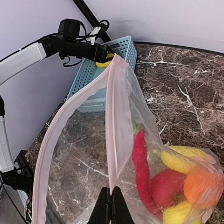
[INFO] farther item, pixel (x=173, y=116) vs the orange ball at (x=203, y=186): pixel (x=173, y=116)
[INFO] depth reading for pixel (x=156, y=116): 433 millimetres
[INFO] depth at pixel (x=220, y=61): 405 millimetres
[INFO] depth to pixel (x=29, y=125): 678 millimetres
[INFO] pixel (x=87, y=157) vs pixel (x=38, y=65) nearer: pixel (x=87, y=157)
[INFO] straight-line distance pixel (x=156, y=116) to the orange ball at (x=203, y=186): 249 millimetres
